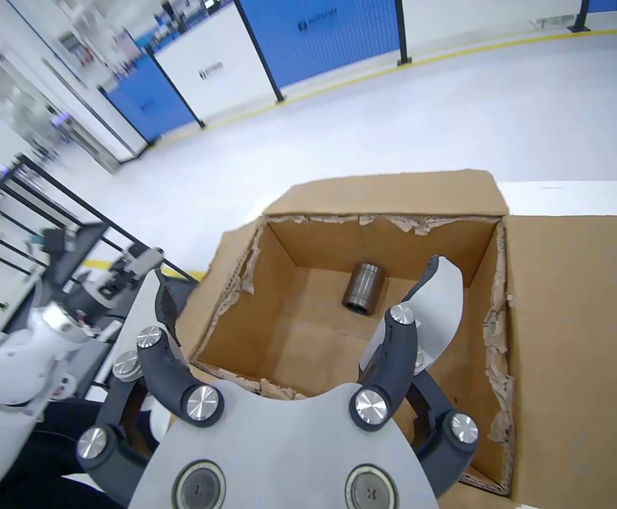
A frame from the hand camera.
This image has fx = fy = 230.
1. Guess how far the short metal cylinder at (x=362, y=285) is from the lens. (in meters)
0.359 meters
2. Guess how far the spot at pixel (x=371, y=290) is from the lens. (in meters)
0.355 meters
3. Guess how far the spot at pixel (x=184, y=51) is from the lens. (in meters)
2.645 meters
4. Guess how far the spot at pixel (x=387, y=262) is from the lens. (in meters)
0.359 meters
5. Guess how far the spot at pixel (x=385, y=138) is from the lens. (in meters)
1.656 meters
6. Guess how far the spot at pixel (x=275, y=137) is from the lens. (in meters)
2.359 meters
